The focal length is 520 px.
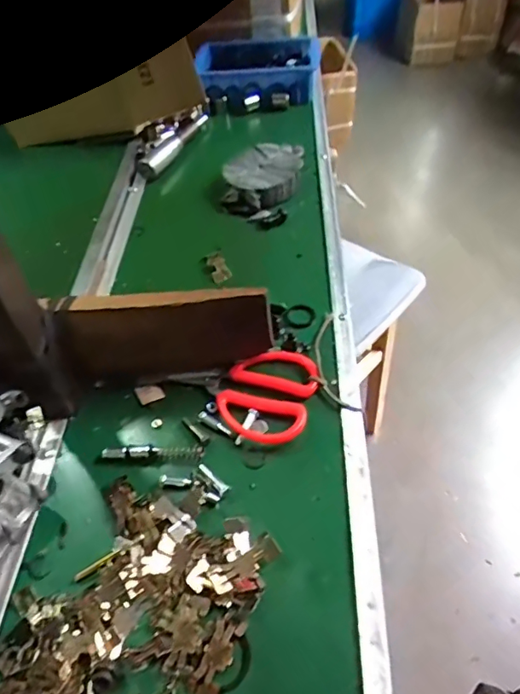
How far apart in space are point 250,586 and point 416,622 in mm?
821

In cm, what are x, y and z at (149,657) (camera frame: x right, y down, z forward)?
(-7.4, 20.9, 34.7)

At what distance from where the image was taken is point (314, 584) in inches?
14.54

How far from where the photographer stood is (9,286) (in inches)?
15.07

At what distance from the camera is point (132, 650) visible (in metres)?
0.35

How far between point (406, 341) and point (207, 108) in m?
0.96

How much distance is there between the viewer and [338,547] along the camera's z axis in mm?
380

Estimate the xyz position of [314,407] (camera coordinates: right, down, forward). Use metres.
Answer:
(0.048, 0.053, 0.459)

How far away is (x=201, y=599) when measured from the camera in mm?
362

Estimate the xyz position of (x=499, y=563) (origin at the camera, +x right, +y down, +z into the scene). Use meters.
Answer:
(0.493, 0.445, 1.059)

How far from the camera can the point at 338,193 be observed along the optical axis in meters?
1.98

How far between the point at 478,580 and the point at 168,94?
106.9 cm

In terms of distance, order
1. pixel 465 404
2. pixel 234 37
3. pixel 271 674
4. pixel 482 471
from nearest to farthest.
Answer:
1. pixel 271 674
2. pixel 234 37
3. pixel 482 471
4. pixel 465 404

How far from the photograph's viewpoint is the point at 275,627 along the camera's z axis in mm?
355

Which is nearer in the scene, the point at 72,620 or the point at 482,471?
the point at 72,620

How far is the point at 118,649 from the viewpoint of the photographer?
1.144 ft

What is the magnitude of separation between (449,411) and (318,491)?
960mm

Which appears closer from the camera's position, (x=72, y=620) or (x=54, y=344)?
(x=72, y=620)

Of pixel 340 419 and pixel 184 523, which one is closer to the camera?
pixel 184 523

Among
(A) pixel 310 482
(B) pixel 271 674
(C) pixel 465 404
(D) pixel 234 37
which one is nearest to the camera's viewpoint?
(B) pixel 271 674

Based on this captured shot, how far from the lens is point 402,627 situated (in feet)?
3.35

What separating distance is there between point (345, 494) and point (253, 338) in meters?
0.17

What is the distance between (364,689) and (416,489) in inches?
35.14
